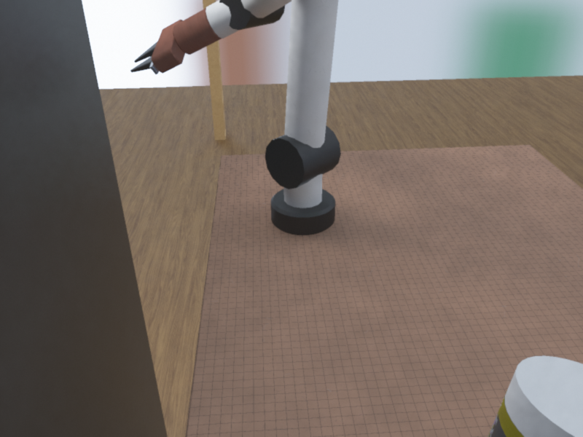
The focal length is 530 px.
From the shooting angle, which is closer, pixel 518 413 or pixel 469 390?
pixel 518 413

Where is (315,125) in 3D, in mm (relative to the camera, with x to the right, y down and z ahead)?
(31, -117, 665)

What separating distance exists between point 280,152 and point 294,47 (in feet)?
0.442

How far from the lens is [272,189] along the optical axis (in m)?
0.853

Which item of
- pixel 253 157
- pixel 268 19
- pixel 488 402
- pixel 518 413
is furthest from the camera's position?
pixel 253 157

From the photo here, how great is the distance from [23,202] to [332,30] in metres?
0.408

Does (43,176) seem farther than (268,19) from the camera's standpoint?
No

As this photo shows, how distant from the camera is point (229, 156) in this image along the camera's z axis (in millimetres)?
967

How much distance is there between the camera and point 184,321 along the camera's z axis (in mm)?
1923

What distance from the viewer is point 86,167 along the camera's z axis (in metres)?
0.826

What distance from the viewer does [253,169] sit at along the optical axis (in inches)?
36.20

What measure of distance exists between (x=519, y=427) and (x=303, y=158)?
0.478 meters

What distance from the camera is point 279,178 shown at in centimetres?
70.8

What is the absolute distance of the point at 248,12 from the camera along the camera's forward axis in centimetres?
78.9

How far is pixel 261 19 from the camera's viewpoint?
815mm

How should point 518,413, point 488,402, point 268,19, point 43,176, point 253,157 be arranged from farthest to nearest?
point 253,157
point 268,19
point 43,176
point 488,402
point 518,413

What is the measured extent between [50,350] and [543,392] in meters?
0.606

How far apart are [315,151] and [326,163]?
0.095 feet

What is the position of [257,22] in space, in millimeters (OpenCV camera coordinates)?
(-52, -304, 814)

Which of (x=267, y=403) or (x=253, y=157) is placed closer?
(x=267, y=403)

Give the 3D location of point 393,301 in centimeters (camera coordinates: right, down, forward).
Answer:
(11.7, 9.6, 60.4)

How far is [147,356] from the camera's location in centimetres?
118.7

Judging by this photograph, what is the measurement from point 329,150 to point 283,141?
2.64 inches
